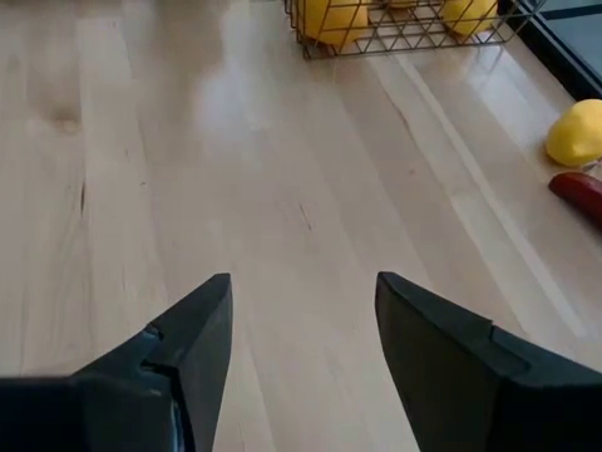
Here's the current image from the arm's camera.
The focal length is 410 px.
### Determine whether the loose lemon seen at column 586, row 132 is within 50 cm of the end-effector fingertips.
yes

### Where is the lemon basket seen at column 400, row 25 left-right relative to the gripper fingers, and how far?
14.5 cm to the right

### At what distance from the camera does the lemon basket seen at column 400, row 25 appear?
approx. 45.1 cm

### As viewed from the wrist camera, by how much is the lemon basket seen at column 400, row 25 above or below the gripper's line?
10.5 cm up

